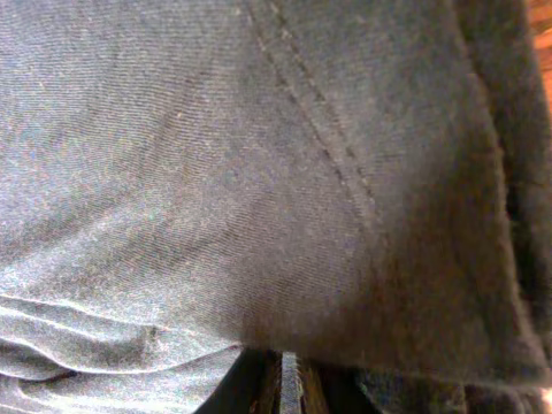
- the spot at (53, 43) depth (inches): 3.0
- more remote of the spot at (62, 193) and the spot at (512, 301): spot at (62, 193)
- range to the spot at (10, 372) (inches): 7.1
- camera depth of the spot at (245, 238) (inches): 3.0
- lens-to-spot at (418, 173) distance (inches): 2.4
